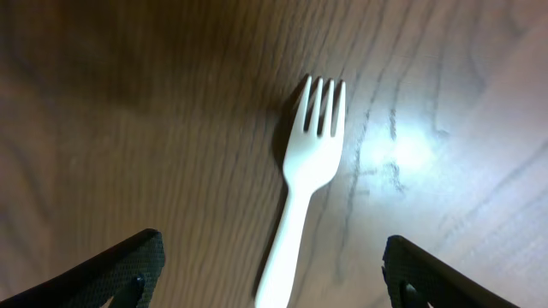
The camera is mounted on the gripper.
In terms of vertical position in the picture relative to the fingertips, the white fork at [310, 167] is further up.
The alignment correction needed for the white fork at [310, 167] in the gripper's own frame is 1.8 cm to the right and 1.2 cm up.
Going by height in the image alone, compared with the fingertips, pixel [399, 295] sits lower.
